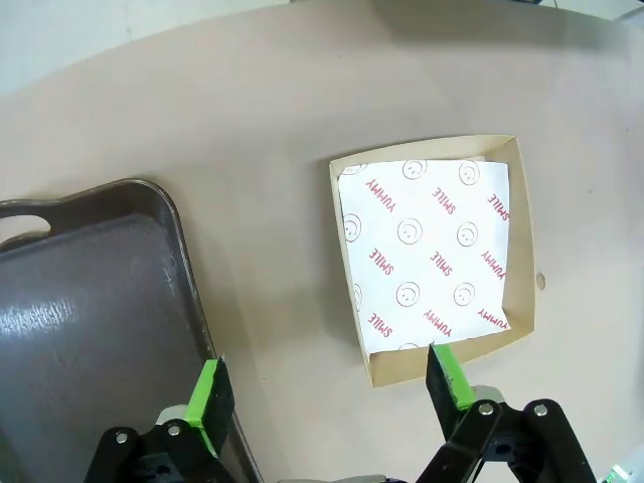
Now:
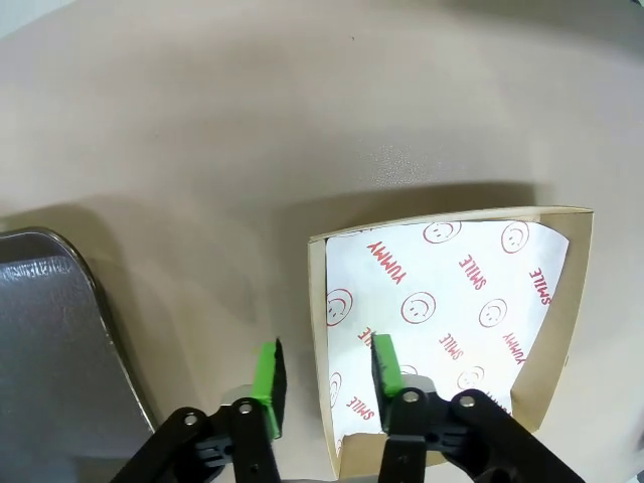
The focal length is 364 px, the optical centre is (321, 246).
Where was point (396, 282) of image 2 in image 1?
[390, 210]
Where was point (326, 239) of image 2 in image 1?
[338, 177]
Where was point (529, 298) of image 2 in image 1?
[493, 220]
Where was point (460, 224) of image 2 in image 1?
[426, 163]
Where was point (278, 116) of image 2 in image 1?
[298, 106]
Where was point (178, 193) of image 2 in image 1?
[234, 159]
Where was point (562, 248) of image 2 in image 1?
[505, 172]
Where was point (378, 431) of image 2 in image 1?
[398, 350]
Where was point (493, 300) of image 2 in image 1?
[465, 223]
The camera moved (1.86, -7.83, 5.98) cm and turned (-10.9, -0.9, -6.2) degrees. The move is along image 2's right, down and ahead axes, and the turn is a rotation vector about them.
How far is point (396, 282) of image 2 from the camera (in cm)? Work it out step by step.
Same point in image 1: (390, 210)
Lens distortion: small
Corrected for the turn = (390, 210) rotated by (10.9, 0.9, 6.2) degrees = (406, 146)
Parallax in y = 146 − 282 = -136 px
Pixels from centre = 146 − 246 = -100 px
Depth = (focal length × move down − pixels from centre × move ahead) ÷ parallax = (364 × (-7.83) − (-100) × 5.98) ÷ (-136) = (-2850.12 − (-598)) ÷ (-136) = -2252.12 ÷ (-136) = 16.6 cm
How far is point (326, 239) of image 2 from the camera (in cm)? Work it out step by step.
Same point in image 1: (338, 177)
Lens distortion: small
Corrected for the turn = (338, 177) rotated by (10.9, 0.9, 6.2) degrees = (357, 104)
Parallax in y = 104 − 239 = -135 px
Pixels from centre = 104 − 246 = -142 px
Depth = (focal length × move down − pixels from centre × move ahead) ÷ parallax = (364 × (-7.83) − (-142) × 5.98) ÷ (-135) = (-2850.12 − (-849.16)) ÷ (-135) = -2000.96 ÷ (-135) = 14.8 cm
